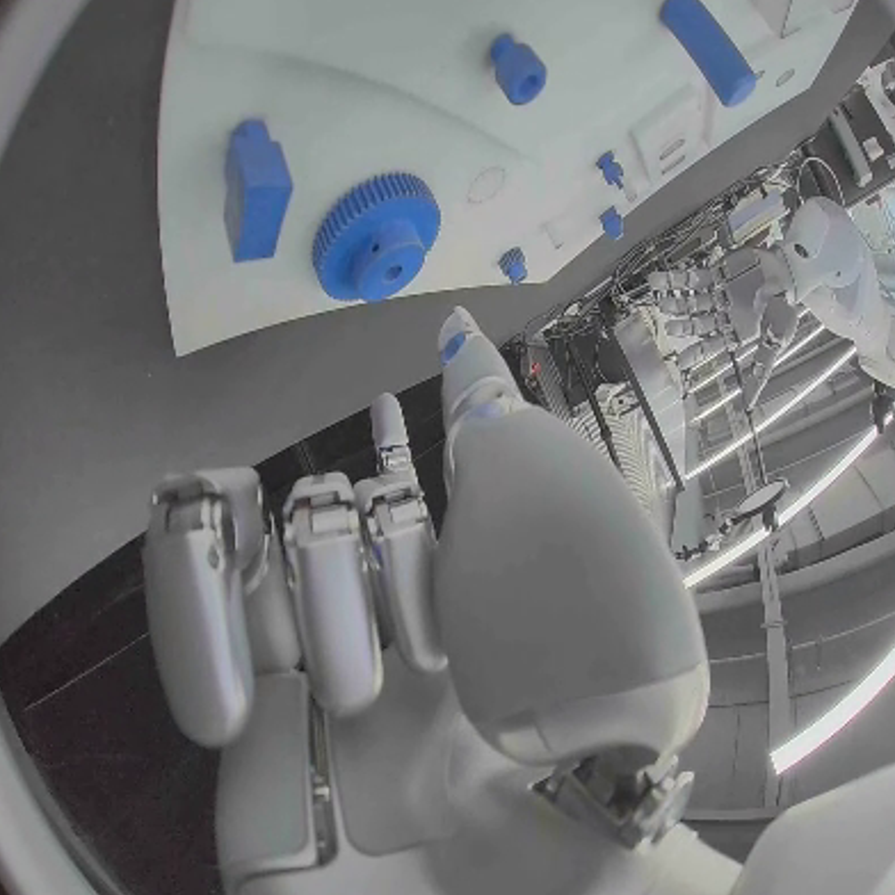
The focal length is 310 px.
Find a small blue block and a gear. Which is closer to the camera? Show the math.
Small blue block: pixel (254, 188), depth ≈ 4.9 cm
Gear: pixel (380, 236), depth ≈ 10.8 cm
Compare the depths: 4.9 < 10.8
Closer: small blue block
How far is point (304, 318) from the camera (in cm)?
16.2
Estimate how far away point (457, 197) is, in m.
0.138
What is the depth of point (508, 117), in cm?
9.0
